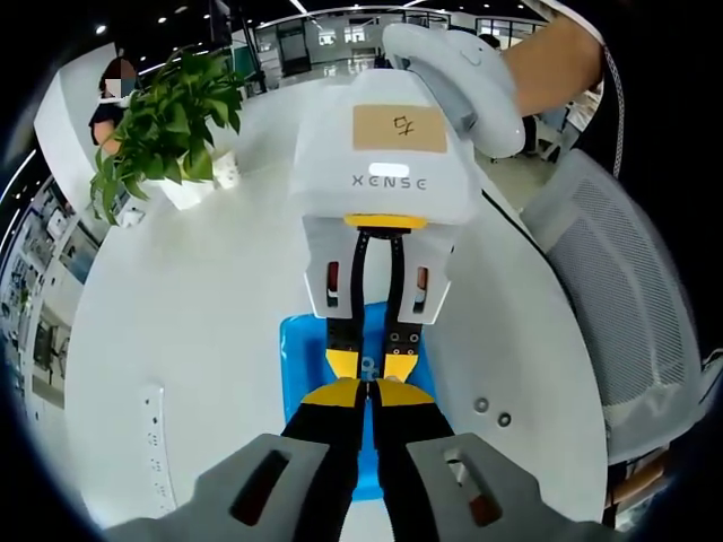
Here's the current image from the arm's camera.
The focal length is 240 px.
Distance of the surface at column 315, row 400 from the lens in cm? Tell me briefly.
Estimated at 8.4 centimeters.

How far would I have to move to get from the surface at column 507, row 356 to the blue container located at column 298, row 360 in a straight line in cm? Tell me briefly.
roughly 21.9 centimeters

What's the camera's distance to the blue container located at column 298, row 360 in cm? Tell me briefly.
It's 21.0 centimeters away.

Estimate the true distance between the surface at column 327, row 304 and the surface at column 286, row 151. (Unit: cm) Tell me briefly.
Estimated: 49.6 centimeters.

